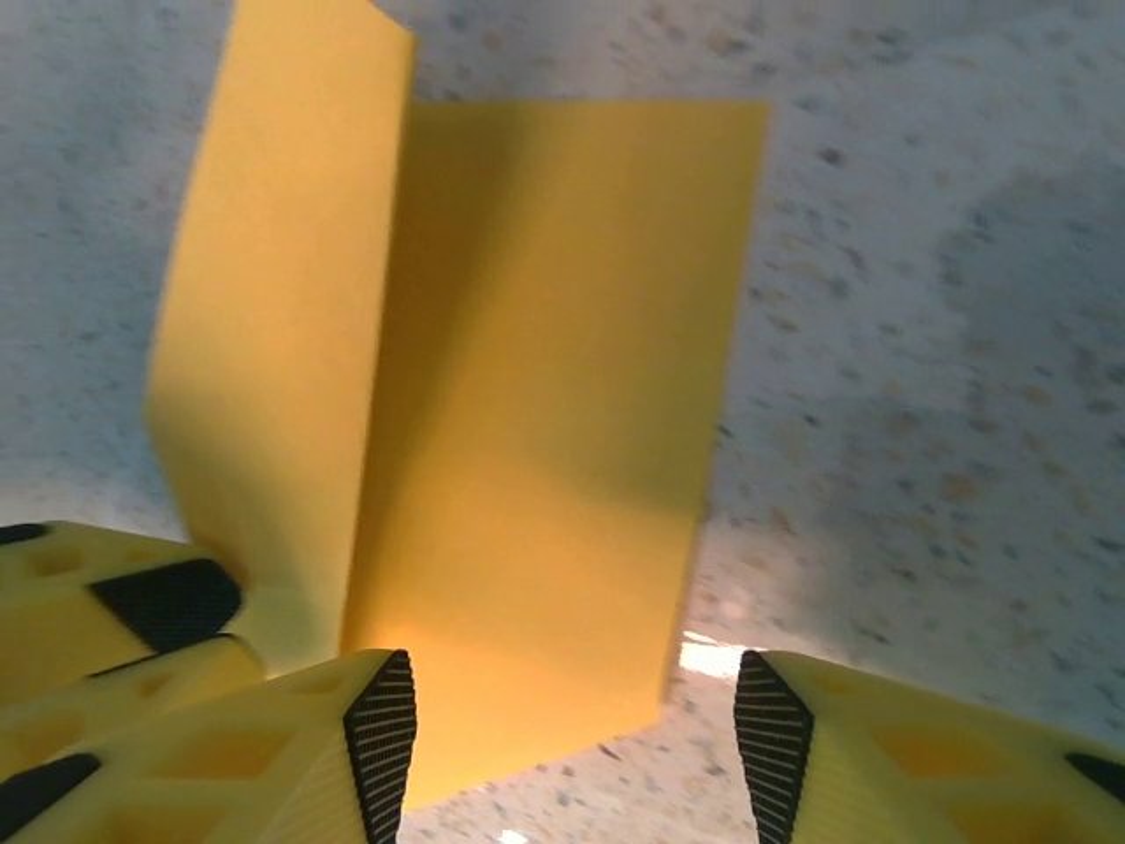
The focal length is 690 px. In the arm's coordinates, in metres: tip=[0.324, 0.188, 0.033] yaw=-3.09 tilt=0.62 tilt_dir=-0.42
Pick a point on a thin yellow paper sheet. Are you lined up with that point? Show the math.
Thin yellow paper sheet: pixel (568, 255)
Spot straight below the gripper: (660, 609)
Gap right in the image ≈ -0.016 m
Gap up in the image ≈ 0.058 m
Image right, in the arm's axes = (cos(yaw), sin(yaw)) = (cos(-3.09), sin(-3.09)) = (-0.999, -0.052)
Image up, in the arm's axes = (-sin(yaw), cos(yaw)) = (0.052, -0.999)
Move = gap right * image right + gap up * image up = -0.016 * (-0.999, -0.052) + 0.058 * (0.052, -0.999) = (0.019, -0.057) m
Target = tip + move = (0.324, 0.188) + (0.019, -0.057) = (0.343, 0.131) m
Length of the move = sqrt(0.019^2 + (-0.057)^2) = 0.060 m
Lined up (within 0.02 m)? 0.060 >= 0.02, so no
